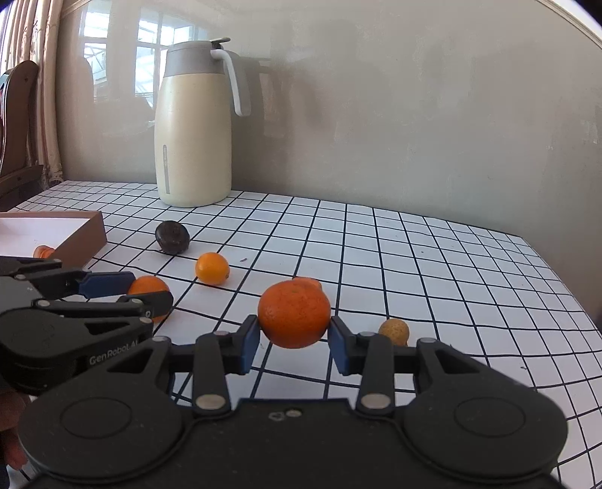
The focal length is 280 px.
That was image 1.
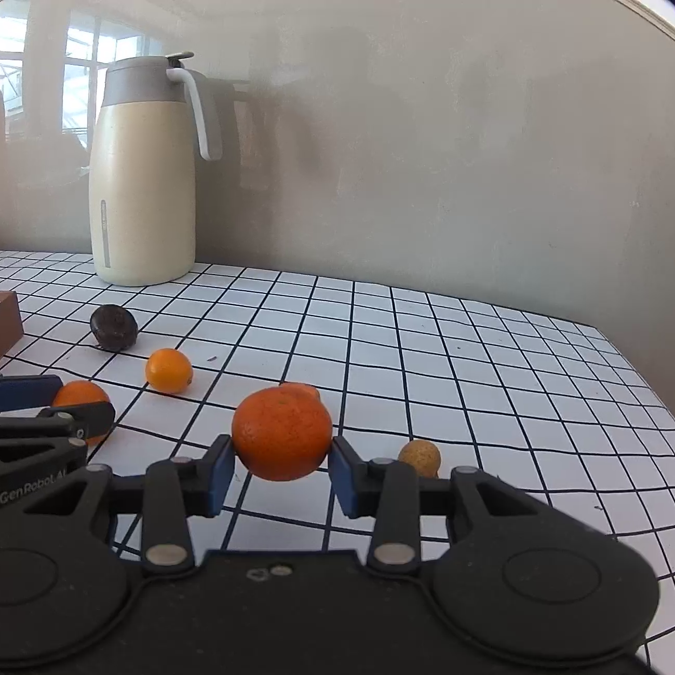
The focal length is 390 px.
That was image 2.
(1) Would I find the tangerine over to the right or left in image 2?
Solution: left
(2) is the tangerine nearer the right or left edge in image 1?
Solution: left
